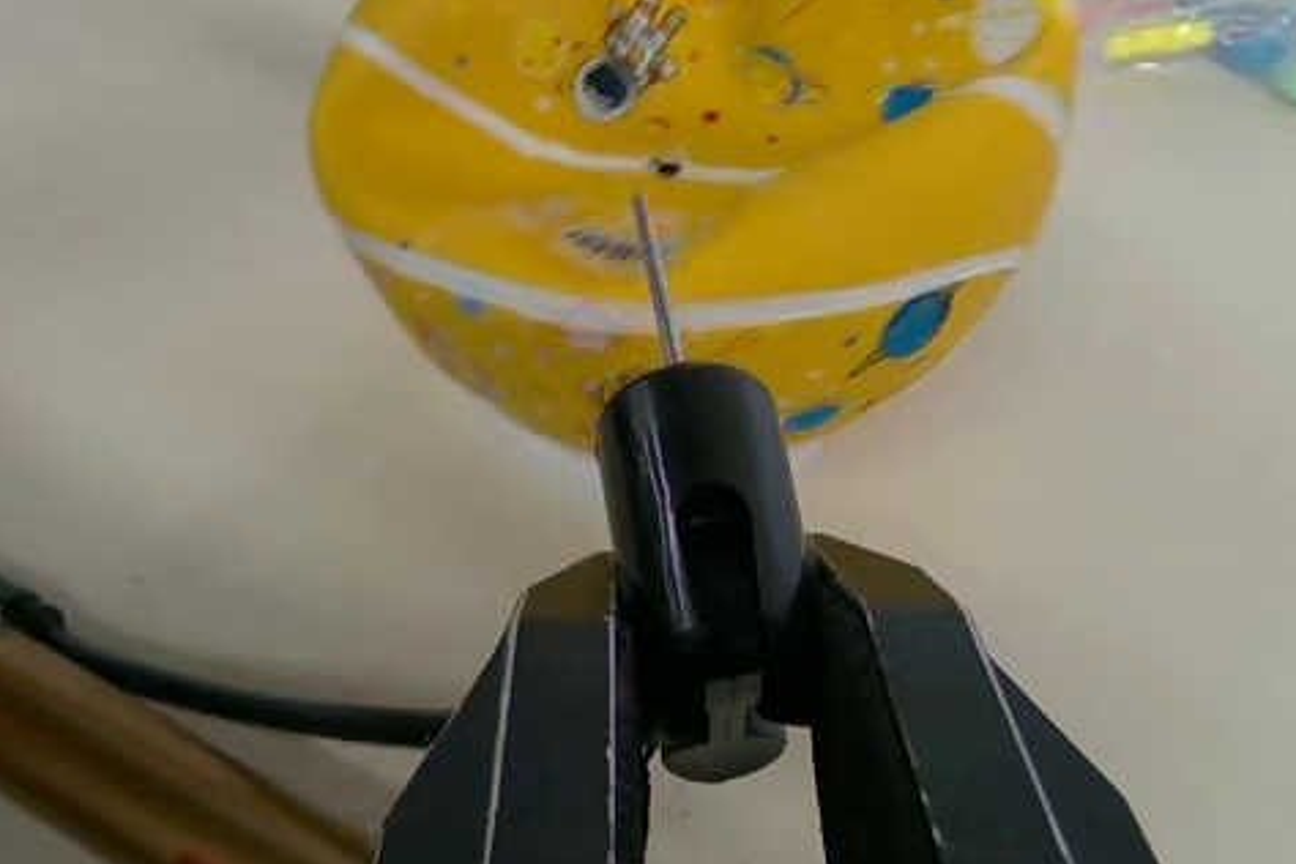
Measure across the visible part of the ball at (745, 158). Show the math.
Actual size ~ 15.9 cm
Edges: (313, 158), (1059, 158)
Apparent size = 1059 - 313 = 746 px
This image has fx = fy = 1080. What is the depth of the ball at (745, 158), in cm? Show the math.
Distance from the camera = focal length * actual size / apparent size = 1080 * 15.9 / 746 = 23.0 cm
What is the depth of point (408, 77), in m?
0.244
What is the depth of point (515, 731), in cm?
7.2
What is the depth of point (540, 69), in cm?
25.2
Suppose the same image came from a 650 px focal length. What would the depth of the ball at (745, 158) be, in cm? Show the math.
Distance from the camera = focal length * actual size / apparent size = 650 * 15.9 / 746 = 13.9 cm
